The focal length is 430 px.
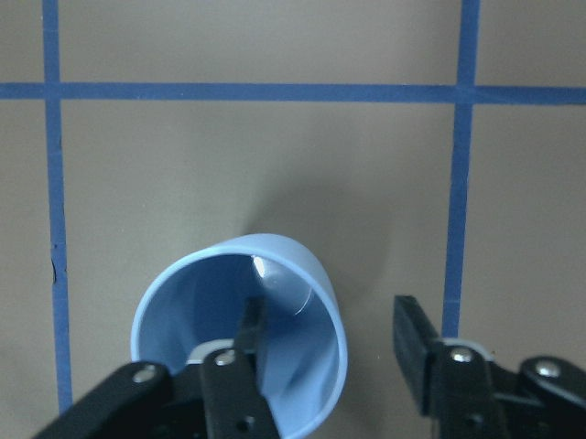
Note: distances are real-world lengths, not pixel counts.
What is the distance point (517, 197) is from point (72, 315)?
0.278 metres

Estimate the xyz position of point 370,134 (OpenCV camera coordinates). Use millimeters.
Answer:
(40, -48, 245)

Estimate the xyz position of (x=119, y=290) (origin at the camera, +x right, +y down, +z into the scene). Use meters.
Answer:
(-0.112, 0.045, 0.266)

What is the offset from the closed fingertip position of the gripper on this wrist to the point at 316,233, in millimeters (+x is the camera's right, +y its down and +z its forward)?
(-2, -29, 94)

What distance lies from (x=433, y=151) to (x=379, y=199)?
0.041m

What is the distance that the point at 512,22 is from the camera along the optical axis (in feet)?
0.763

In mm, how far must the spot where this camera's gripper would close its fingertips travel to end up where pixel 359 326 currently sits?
104

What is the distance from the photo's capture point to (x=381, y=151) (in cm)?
24.5

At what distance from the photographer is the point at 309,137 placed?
0.247 meters

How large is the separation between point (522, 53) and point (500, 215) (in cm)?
9.0

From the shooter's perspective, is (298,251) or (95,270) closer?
(298,251)

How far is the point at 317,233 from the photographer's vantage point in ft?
0.829

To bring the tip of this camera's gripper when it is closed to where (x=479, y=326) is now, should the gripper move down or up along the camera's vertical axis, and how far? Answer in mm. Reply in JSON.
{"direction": "down", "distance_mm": 25}

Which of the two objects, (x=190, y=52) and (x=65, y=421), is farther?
(x=190, y=52)

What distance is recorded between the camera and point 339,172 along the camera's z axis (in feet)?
0.814

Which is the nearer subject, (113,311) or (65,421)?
(65,421)

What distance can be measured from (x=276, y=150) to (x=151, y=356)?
0.439 feet

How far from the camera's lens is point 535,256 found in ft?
0.802

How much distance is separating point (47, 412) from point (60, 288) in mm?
85

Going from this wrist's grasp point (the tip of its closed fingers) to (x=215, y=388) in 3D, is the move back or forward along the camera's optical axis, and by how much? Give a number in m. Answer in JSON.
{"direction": "back", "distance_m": 0.062}

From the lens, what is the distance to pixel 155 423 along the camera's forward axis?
9.9 centimetres

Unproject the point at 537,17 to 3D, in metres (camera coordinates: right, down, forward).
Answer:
(0.129, -0.109, 0.231)

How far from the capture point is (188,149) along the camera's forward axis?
0.253 m

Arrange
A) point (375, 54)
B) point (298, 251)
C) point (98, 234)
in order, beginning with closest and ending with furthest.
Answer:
point (298, 251) → point (375, 54) → point (98, 234)

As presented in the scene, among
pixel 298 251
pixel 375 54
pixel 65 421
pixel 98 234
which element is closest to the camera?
pixel 65 421

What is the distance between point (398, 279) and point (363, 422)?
0.092 m

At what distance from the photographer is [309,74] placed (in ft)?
0.800
